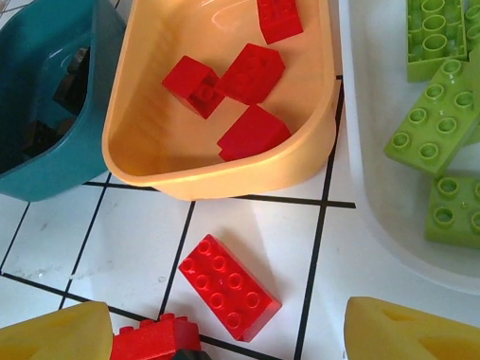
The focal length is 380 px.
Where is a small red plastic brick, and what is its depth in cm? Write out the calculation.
Position in the image: (240, 301)
Endpoints: (192, 253), (262, 326)
Apparent span = sqrt((262 - 192)^2 + (326 - 253)^2) = 101 px
Real span ≈ 6.4 cm
Distance = focal length * real span / apparent span = 380 * 6.4 / 101 = 24.1 cm
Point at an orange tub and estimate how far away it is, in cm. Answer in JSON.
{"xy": [193, 9], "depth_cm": 37.1}
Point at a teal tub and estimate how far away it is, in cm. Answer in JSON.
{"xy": [71, 17], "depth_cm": 44.3}
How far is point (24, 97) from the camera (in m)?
0.443
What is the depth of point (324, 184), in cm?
24.8
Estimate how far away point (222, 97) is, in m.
0.314
